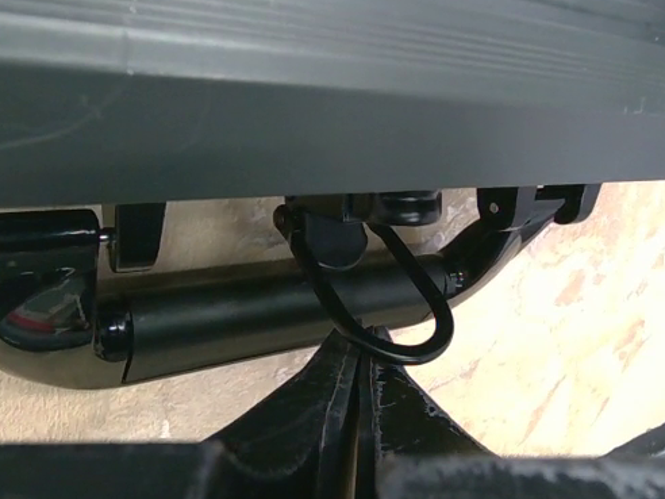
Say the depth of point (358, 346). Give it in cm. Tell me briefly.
It's about 12.2 cm away.
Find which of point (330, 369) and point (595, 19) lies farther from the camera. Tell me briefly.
Point (330, 369) is the farther one.
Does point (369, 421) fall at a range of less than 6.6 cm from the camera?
nope
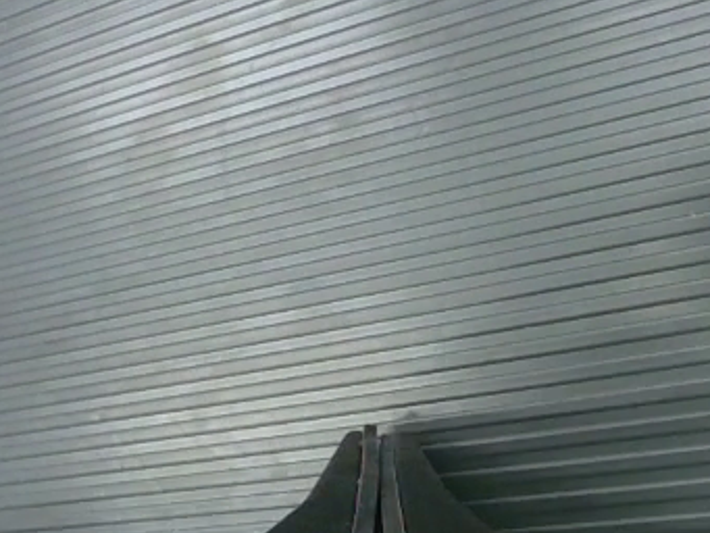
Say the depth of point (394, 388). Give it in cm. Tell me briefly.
It's about 15.6 cm away.
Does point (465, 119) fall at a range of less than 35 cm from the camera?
yep
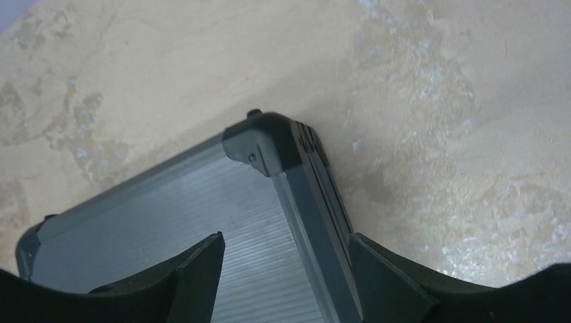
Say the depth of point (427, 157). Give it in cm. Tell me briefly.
It's about 26.4 cm away.
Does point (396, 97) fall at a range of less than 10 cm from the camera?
nope
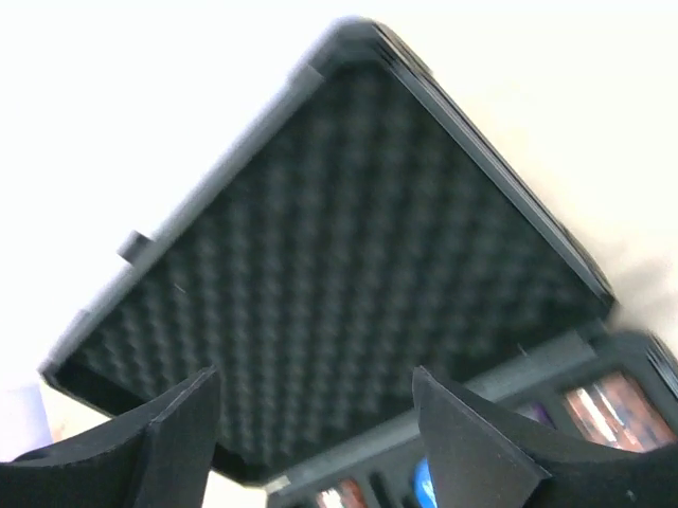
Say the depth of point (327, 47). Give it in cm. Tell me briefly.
It's about 18.2 cm away.
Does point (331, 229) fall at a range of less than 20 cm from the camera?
nope
